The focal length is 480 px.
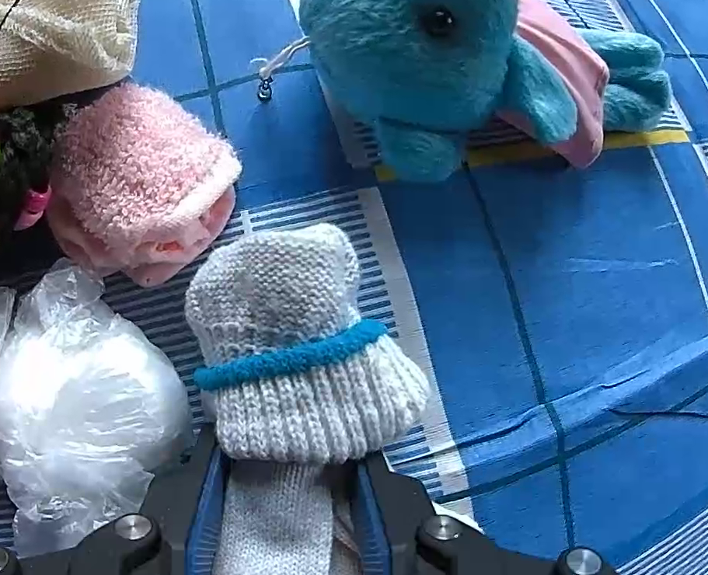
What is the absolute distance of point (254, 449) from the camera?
9.6 centimetres

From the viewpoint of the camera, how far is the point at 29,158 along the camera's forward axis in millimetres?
93

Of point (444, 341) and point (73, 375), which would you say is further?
point (444, 341)

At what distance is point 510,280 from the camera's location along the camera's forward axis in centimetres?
15.1

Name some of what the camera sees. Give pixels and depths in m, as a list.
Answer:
- teal plush [420, 39]: 0.115 m
- fuzzy pink cloth [140, 186]: 0.111 m
- bedsheet [607, 264]: 0.158 m
- grey-white knit sock [287, 388]: 0.098 m

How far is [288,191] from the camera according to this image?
5.89 inches

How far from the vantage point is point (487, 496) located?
13.2 cm

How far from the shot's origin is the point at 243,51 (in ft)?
0.525

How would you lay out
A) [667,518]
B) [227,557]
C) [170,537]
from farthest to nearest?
[667,518] > [227,557] > [170,537]

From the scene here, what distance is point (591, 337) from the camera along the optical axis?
150 mm

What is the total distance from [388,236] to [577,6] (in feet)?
0.550

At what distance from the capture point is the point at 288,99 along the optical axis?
0.157 meters

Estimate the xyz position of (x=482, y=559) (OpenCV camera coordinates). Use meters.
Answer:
(0.023, 0.045, 0.069)

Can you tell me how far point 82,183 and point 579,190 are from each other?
166mm

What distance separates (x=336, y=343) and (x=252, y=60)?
0.117 metres

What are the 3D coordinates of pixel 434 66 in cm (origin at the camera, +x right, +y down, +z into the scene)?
(2.3, -6.0, 11.9)

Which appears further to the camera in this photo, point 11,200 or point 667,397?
point 667,397

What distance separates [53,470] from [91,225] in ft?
0.205
